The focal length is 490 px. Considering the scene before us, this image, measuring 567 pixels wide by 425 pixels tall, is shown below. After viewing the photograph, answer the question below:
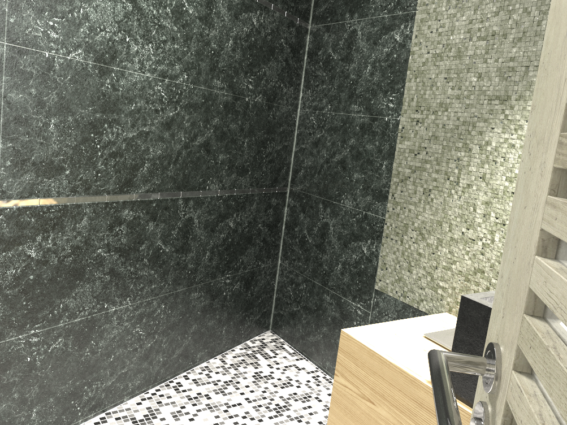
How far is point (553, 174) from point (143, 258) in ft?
7.59

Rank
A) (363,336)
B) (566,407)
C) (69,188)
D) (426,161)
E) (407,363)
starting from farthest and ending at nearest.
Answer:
(426,161)
(69,188)
(363,336)
(407,363)
(566,407)

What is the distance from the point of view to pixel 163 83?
2.45 meters

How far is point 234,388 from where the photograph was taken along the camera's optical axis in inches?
113

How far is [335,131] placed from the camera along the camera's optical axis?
3096mm

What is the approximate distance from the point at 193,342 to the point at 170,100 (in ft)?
4.61

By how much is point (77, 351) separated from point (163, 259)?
57cm

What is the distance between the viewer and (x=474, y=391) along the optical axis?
143cm

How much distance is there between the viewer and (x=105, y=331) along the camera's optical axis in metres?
2.47

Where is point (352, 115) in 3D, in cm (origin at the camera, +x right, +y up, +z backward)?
(42, 59, -295)

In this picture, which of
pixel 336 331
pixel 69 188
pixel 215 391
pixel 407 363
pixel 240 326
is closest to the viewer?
pixel 407 363

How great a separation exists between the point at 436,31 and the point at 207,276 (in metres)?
1.86

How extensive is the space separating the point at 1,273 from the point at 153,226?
707 mm

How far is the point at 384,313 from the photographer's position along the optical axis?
105 inches

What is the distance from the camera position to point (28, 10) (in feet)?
6.21

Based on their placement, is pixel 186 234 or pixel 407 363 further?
pixel 186 234

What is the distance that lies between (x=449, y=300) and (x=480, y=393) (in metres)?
1.72

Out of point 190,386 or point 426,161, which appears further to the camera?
point 190,386

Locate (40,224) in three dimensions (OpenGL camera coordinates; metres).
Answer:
(-0.93, -0.05, -2.10)

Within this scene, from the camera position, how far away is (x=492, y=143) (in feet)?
6.84

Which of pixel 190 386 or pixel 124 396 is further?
pixel 190 386

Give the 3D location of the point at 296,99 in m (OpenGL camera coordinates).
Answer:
(0.09, 0.78, -3.42)

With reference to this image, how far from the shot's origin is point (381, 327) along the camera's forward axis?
2.02 meters
